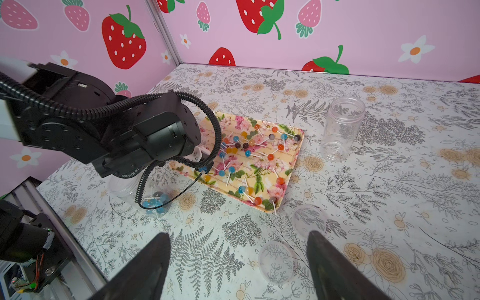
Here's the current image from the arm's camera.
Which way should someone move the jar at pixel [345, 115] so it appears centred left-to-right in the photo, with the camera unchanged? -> left
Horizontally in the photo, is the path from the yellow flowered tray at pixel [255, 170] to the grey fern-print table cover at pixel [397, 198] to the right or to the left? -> right
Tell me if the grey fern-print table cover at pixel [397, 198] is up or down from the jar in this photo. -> down
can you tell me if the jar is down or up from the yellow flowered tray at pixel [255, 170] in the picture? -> up
